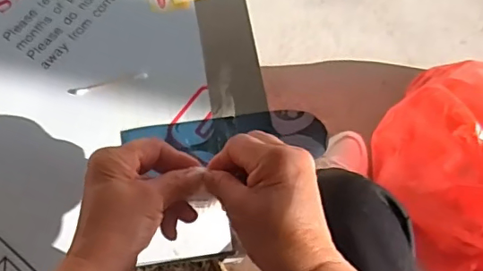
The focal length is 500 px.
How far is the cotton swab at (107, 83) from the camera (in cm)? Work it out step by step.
Endpoints: (68, 93), (148, 74)
True size ≈ 8.3 cm
Size in the image = √((148 − 68)² + (93 − 74)²) = 82 px
Depth = focal length × true size / size in the image = 500 × 8.3 / 82 = 50.6 cm
